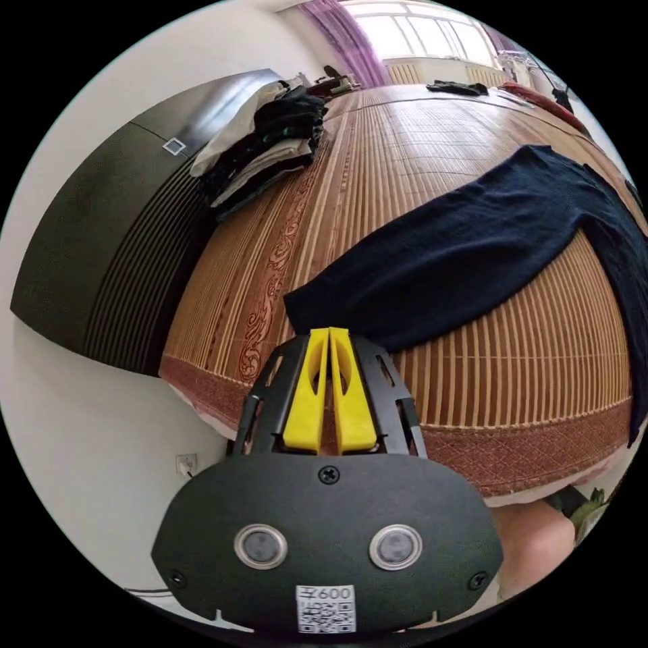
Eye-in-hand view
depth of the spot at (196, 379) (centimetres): 34.3
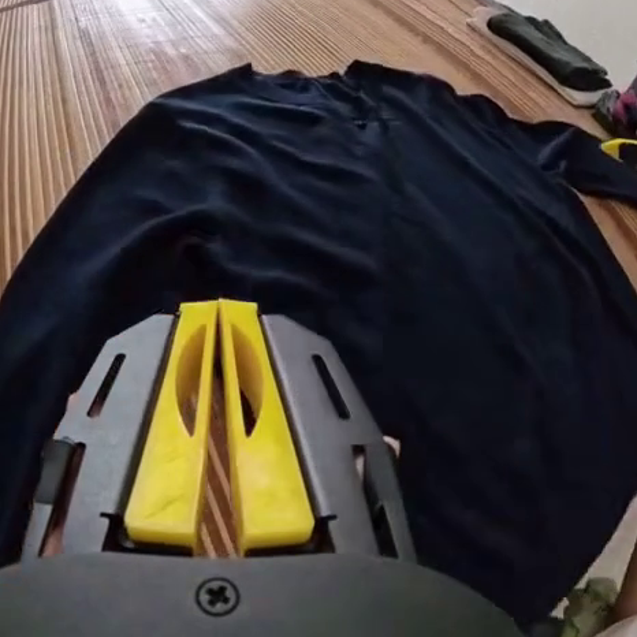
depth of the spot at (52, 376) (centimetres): 22.1
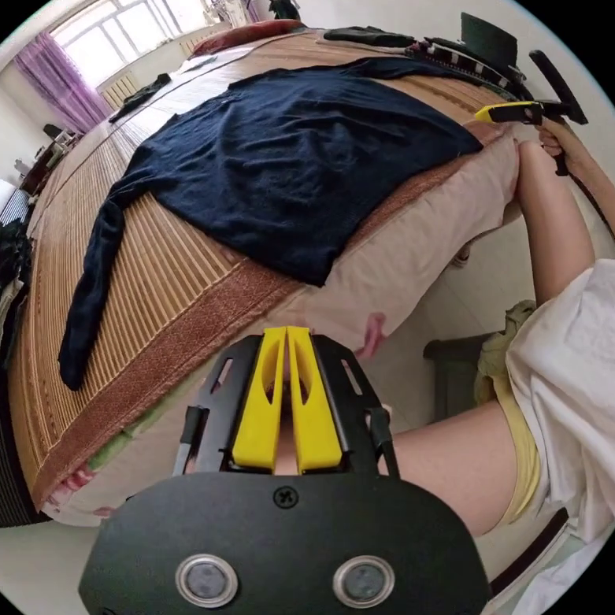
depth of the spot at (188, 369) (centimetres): 22.7
